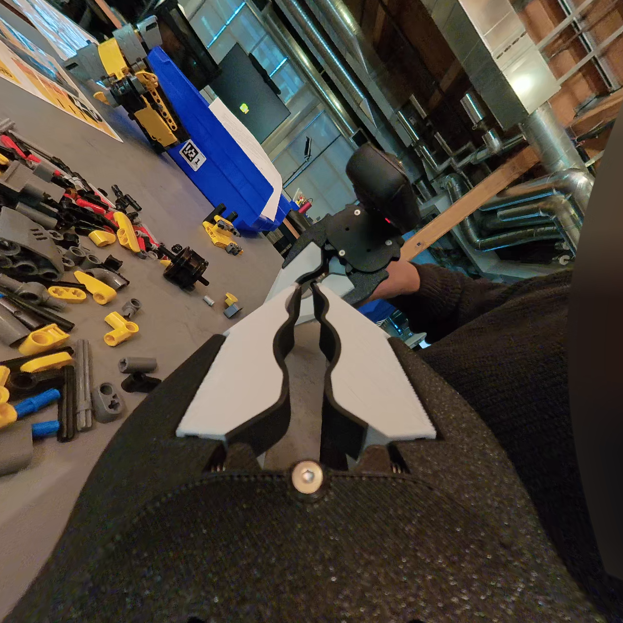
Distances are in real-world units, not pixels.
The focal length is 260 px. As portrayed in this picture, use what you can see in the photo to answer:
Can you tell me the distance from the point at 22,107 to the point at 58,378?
0.248 m

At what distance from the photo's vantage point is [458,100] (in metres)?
3.135

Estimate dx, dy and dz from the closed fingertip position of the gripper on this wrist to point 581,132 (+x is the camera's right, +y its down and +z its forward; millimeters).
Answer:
(2299, -1511, 2072)

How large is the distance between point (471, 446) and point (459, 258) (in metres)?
5.475

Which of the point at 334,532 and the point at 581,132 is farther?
the point at 581,132

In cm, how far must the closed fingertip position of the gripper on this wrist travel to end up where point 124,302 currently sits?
11.6

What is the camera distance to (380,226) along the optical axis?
0.247 meters

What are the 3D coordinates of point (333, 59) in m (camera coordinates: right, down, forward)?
(0.349, -4.085, 4.232)

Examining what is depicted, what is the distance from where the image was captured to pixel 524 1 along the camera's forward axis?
7.069 ft

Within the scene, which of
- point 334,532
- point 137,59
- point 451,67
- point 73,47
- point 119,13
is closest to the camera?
point 334,532

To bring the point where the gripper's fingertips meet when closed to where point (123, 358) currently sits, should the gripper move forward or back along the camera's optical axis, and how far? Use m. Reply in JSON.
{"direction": "back", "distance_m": 0.022}

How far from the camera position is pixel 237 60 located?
4.564 m

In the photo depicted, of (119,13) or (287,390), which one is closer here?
(287,390)

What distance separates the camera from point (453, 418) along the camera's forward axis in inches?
2.66

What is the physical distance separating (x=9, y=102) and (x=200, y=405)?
29.6 centimetres

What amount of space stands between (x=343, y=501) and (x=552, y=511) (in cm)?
19.1

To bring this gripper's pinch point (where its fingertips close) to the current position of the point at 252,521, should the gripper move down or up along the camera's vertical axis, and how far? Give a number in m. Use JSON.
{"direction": "down", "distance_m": 0.051}

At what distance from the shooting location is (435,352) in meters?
0.307

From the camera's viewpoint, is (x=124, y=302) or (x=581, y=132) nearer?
(x=124, y=302)

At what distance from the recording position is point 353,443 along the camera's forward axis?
0.071 metres

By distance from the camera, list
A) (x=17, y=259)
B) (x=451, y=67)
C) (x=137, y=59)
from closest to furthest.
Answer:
(x=17, y=259), (x=137, y=59), (x=451, y=67)

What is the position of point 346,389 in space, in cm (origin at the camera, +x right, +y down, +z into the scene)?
(1.0, 2.2, 7.6)

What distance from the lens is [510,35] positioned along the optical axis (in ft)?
6.196

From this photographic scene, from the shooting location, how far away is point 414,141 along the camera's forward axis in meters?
3.947

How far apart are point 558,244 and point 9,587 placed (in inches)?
150.26

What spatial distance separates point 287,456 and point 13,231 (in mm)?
196

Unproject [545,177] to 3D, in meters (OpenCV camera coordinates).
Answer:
(1.878, -1.078, 2.100)
